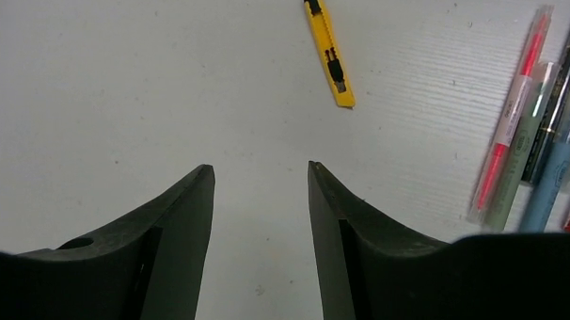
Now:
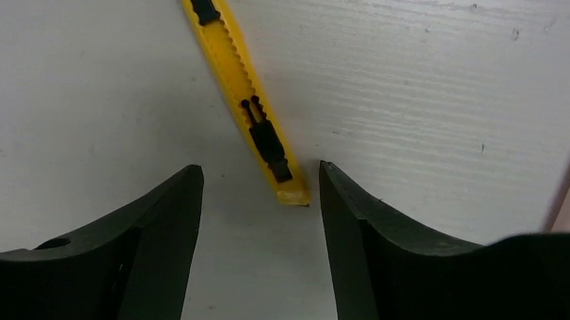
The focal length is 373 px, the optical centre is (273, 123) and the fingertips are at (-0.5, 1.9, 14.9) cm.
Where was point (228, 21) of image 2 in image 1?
[325, 13]
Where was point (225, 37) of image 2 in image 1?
[323, 22]
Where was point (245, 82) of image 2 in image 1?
[329, 43]
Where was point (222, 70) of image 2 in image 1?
[320, 38]
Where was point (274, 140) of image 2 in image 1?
[339, 69]
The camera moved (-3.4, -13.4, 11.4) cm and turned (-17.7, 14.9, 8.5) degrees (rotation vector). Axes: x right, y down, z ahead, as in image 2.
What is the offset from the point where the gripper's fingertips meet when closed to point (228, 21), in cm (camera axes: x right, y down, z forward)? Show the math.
In image 1: (325, 13)
Lens distortion: small
With the camera's turn undone = (325, 13) rotated by (17.7, -14.9, -8.5) degrees = (198, -131)
Parallax in y = -131 - 21 = -152 px
Pixels from centre = -131 - 123 = -254 px
Depth = (focal length * move down - pixels from centre * move ahead) / parallax = (373 * (-13.4) - (-254) * 11.4) / (-152) = (-4998.2 - (-2895.6)) / (-152) = -2102.6 / (-152) = 13.8 cm
Right of the camera = (x - centre x) * depth / focal length = (228 - 273) * 13.8 / 373 = -1.7 cm
Down from the camera = (y - centre y) * depth / focal length = (21 - 123) * 13.8 / 373 = -3.8 cm
From the fingertips = (right, down, depth) - fingertips = (-1.7, -3.8, 13.8) - (-0.5, 1.9, 14.9) = (-1.2, -5.7, -1.1) cm
Would the fingertips close on that exact spot? no
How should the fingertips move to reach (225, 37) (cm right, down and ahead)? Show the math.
In image 1: (323, 22)
Lens distortion: small
With the camera's turn undone = (323, 22) rotated by (17.7, -14.9, -8.5) degrees = (198, -119)
Parallax in y = -119 - 37 = -156 px
Pixels from centre = -119 - 123 = -242 px
Depth = (focal length * move down - pixels from centre * move ahead) / parallax = (373 * (-13.4) - (-242) * 11.4) / (-156) = (-4998.2 - (-2758.8)) / (-156) = -2239.4 / (-156) = 14.4 cm
Right of the camera = (x - centre x) * depth / focal length = (225 - 273) * 14.4 / 373 = -1.9 cm
Down from the camera = (y - centre y) * depth / focal length = (37 - 123) * 14.4 / 373 = -3.3 cm
From the fingertips = (right, down, depth) - fingertips = (-1.9, -3.3, 14.4) - (-0.5, 1.9, 14.9) = (-1.4, -5.2, -0.5) cm
Would the fingertips close on that exact spot? no
